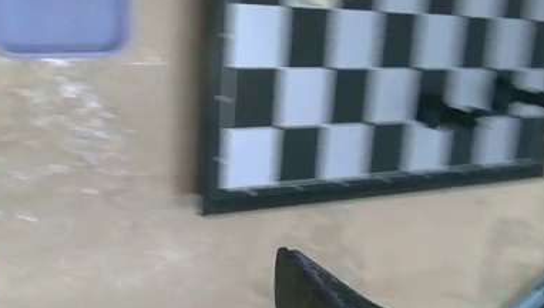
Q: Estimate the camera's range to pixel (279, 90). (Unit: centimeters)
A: The camera is 37.2 cm from pixel (279, 90).
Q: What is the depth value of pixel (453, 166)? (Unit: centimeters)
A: Pixel (453, 166) sits about 46.9 cm away.
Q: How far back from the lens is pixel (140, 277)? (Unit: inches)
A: 14.4 in from the camera.
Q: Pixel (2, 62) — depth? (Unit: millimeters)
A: About 296 mm from the camera.
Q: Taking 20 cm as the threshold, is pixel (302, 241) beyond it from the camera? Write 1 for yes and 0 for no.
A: 1
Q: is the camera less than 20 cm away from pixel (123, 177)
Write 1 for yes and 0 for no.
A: 0
